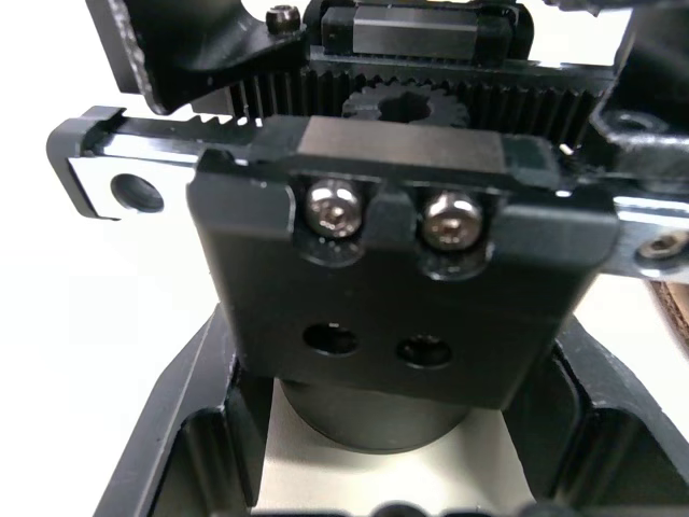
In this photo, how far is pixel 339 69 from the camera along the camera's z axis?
2.46 inches

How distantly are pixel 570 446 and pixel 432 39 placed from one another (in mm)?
63

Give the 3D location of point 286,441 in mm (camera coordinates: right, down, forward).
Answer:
(-11, 38, 86)

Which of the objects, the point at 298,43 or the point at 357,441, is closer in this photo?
the point at 298,43

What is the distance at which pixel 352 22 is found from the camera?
62 mm

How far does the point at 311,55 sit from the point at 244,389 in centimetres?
5.2

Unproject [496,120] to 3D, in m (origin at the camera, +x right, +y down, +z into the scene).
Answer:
(0.022, -0.020, 0.062)

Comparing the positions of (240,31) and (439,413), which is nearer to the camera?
(240,31)

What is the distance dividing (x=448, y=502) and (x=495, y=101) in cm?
7.1

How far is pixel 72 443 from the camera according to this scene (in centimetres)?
8.4

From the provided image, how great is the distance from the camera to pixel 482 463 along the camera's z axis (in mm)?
85

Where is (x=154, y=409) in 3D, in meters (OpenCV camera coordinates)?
(-0.027, 0.022, 0.060)

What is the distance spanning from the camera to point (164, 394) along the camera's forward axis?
0.062m

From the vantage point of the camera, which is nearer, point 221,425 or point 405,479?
point 221,425

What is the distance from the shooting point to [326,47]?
0.214 feet

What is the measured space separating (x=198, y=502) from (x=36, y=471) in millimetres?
43

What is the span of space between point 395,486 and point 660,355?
0.228ft

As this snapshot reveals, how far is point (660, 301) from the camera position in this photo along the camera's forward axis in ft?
0.357

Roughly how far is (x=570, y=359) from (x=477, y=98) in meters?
0.041

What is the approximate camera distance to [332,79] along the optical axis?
0.062 m

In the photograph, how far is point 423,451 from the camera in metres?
0.085
